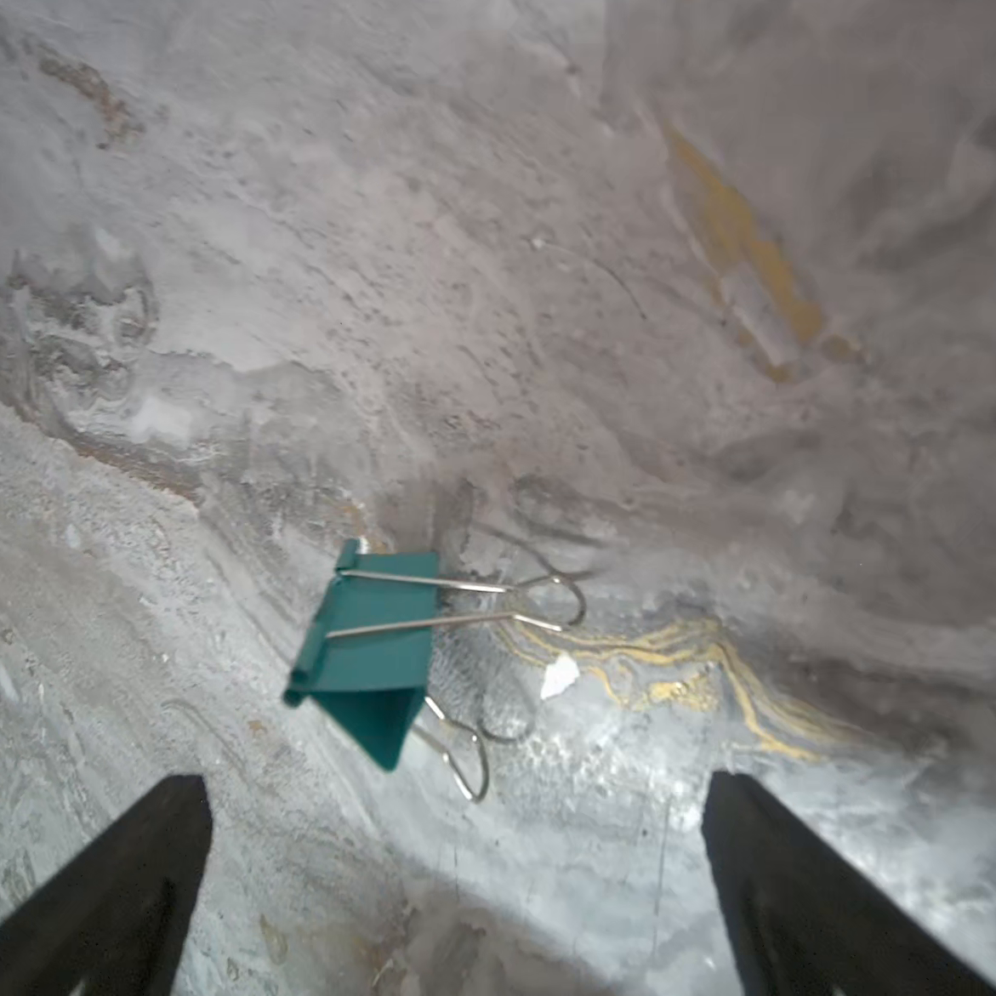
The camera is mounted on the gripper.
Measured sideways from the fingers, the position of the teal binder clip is 19 mm left.
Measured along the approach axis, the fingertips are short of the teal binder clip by 17 mm.
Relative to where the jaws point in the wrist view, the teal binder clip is 11 mm up.
